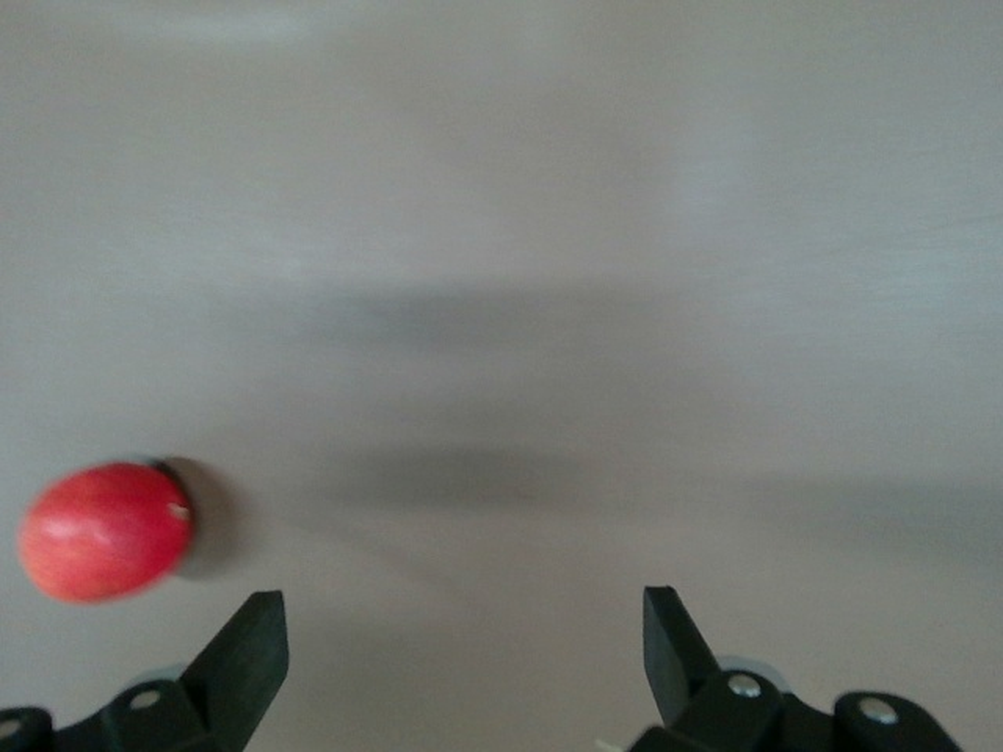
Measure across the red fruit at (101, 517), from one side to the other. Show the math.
Physical span ≈ 7.0 cm
Opposite edges: (88, 468), (121, 594)
Apparent span = √((121 - 88)² + (594 - 468)²) = 130 px
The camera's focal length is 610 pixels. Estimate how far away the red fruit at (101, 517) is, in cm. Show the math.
Distance from the camera = focal length · physical span / apparent span = 610 · 7.0 / 130 = 32.8 cm
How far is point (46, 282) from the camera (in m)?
0.37
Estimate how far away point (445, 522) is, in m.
0.32
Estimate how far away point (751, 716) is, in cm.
9.6
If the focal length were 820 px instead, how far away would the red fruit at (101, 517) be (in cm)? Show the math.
Distance from the camera = focal length · physical span / apparent span = 820 · 7.0 / 130 = 44.2 cm
